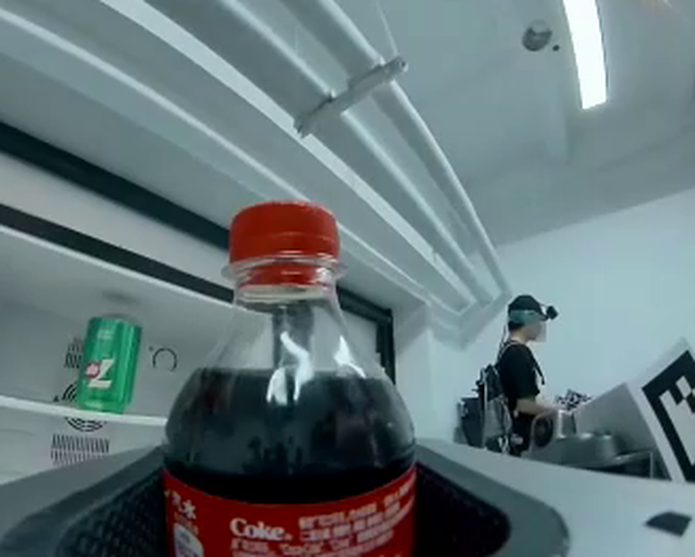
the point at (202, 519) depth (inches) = 2.3
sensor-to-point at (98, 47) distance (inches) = 25.5
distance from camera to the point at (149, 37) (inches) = 27.3
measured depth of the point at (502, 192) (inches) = 128.7
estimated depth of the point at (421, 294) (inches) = 87.9
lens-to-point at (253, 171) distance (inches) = 43.9
